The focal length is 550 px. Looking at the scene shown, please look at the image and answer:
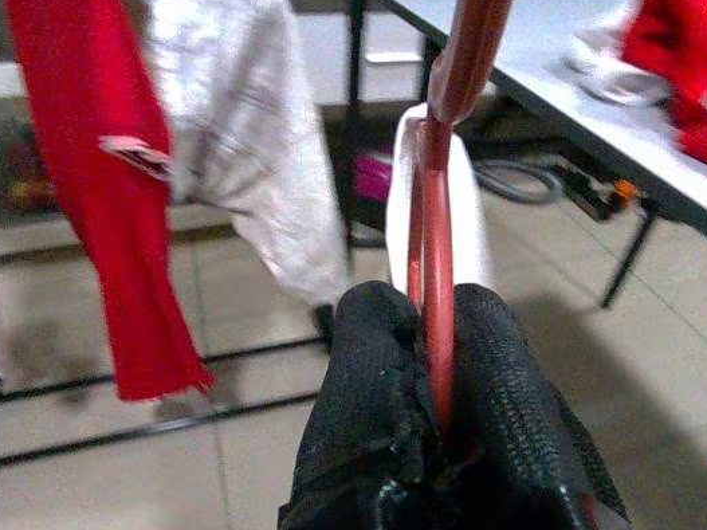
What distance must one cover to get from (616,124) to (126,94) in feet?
1.436

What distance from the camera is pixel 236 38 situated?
597mm

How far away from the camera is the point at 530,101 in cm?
49.5

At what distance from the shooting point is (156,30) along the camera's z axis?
0.590 meters

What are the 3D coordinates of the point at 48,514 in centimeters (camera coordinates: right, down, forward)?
(-48.7, 39.9, 90.0)

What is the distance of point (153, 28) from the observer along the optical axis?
1.937 feet

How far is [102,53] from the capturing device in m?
0.505

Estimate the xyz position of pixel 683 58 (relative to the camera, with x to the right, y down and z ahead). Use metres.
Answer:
(0.266, -0.167, 0.427)

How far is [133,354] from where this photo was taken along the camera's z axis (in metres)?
0.796

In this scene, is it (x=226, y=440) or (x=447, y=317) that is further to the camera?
(x=226, y=440)

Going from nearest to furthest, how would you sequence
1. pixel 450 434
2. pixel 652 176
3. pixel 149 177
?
1. pixel 450 434
2. pixel 652 176
3. pixel 149 177

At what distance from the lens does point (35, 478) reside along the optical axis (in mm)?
945

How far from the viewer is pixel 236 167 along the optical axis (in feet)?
2.378

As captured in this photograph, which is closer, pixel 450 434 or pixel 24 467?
pixel 450 434

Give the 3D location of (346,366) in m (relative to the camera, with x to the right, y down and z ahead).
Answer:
(-0.001, 0.013, 0.069)

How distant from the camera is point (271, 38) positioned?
1.954ft

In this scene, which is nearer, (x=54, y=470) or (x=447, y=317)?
(x=447, y=317)

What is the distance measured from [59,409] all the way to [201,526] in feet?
1.246

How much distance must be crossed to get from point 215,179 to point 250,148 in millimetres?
75

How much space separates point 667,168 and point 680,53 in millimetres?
118

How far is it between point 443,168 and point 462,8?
0.027 meters

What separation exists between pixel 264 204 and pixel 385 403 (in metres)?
0.677

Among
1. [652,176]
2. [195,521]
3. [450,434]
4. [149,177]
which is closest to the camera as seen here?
[450,434]
